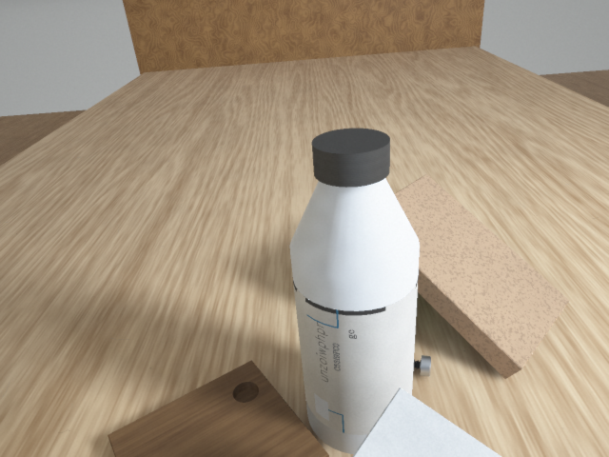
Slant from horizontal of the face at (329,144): 0 deg
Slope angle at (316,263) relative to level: 64 deg
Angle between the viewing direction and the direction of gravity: 61 deg
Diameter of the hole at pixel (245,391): 1.4 cm
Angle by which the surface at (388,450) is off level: 16 deg
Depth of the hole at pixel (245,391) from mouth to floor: 0.6 cm
